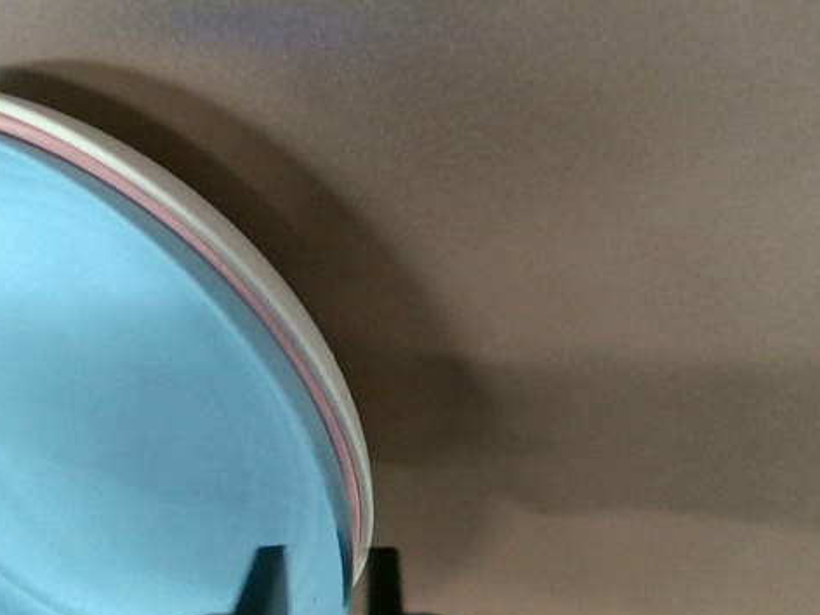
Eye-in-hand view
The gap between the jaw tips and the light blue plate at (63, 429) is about 10 centimetres.
